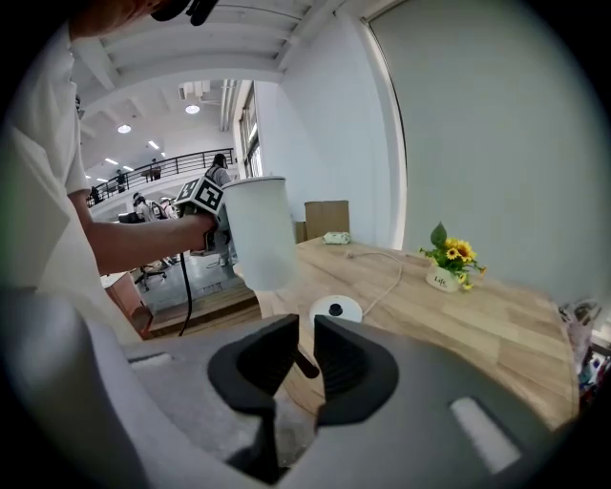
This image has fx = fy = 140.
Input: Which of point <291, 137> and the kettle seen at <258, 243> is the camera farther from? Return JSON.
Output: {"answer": "point <291, 137>"}
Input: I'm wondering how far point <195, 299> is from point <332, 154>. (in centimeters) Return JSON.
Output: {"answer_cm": 200.4}
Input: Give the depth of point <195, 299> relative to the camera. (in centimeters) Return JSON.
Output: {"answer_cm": 133.3}
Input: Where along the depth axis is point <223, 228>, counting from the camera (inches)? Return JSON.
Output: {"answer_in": 11.2}
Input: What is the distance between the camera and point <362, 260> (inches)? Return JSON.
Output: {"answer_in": 26.6}
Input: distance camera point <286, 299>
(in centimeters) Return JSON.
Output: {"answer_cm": 47.2}
